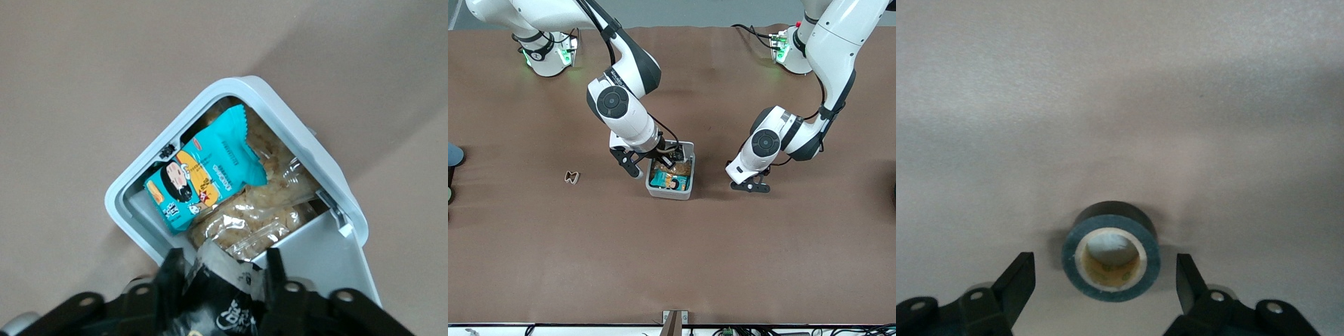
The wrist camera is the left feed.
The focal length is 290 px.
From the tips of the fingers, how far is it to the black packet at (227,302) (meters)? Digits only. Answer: 0.037
